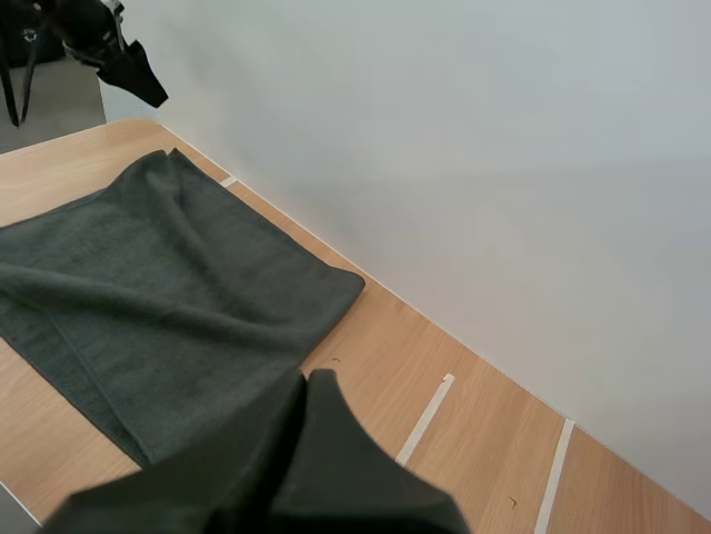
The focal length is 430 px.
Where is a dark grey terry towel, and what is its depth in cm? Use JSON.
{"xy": [157, 299], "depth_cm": 49.9}
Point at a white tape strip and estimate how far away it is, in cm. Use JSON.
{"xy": [433, 406], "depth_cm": 52.8}
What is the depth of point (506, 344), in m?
0.565
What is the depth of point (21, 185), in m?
0.563
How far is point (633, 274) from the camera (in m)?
0.425
